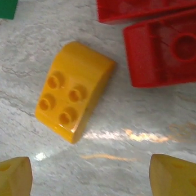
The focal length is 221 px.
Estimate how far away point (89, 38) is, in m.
0.141
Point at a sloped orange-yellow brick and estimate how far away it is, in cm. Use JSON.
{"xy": [74, 89], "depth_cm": 12.7}
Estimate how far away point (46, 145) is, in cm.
17.1
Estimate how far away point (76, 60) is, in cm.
13.0
